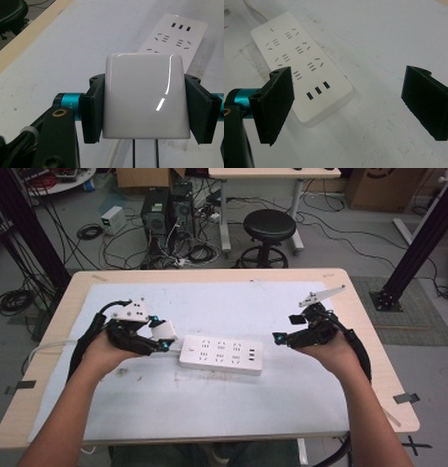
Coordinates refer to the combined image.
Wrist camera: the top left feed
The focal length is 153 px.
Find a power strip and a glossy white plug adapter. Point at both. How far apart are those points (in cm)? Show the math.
Power strip: pixel (177, 38), depth ≈ 26.3 cm
Glossy white plug adapter: pixel (143, 96), depth ≈ 9.0 cm
Difference across the image ≈ 11.3 cm
Depth difference = 26.3 - 9.0 = 17.3 cm
Distance = sqrt(difference across the image^2 + depth difference^2) = sqrt(11.3^2 + 17.3^2) = 20.7 cm
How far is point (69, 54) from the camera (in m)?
0.311
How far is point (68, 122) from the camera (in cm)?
6.4
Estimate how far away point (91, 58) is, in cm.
29.8
